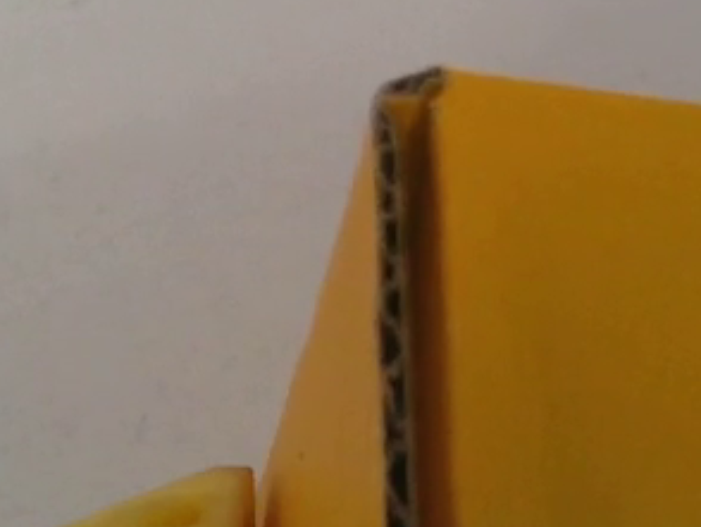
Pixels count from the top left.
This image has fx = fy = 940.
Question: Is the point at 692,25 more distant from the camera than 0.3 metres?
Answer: no

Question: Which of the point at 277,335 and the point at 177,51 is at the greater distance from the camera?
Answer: the point at 177,51

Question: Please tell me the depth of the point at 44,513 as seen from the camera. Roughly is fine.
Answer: 0.13 metres

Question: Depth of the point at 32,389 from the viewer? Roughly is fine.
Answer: 0.14 metres

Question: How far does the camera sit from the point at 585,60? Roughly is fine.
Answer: 0.19 metres

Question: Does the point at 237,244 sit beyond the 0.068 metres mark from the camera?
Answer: yes

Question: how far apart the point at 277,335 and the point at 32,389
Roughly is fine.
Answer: 0.04 metres

